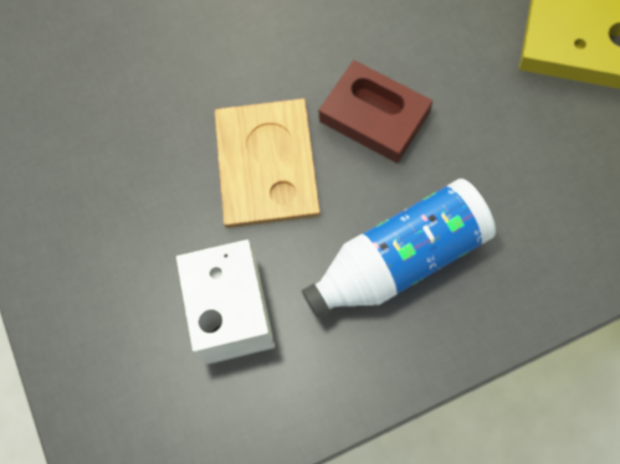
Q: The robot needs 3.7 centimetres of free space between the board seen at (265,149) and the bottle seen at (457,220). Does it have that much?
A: yes
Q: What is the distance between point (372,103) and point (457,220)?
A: 18.2 centimetres
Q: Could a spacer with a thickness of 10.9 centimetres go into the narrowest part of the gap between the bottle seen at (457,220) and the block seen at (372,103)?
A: no
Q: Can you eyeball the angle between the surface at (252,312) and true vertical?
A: 90 degrees
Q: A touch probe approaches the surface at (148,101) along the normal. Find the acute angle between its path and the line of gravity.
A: 0 degrees
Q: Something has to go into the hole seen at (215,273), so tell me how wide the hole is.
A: 1.2 centimetres
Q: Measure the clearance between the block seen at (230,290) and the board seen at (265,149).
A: 3.8 centimetres
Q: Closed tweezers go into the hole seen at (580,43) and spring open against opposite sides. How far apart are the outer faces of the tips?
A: 1.3 centimetres
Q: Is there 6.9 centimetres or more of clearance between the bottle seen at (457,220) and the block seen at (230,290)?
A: no
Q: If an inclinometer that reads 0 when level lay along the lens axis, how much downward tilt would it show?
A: 70 degrees
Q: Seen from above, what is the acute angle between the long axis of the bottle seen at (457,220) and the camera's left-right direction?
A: 30 degrees
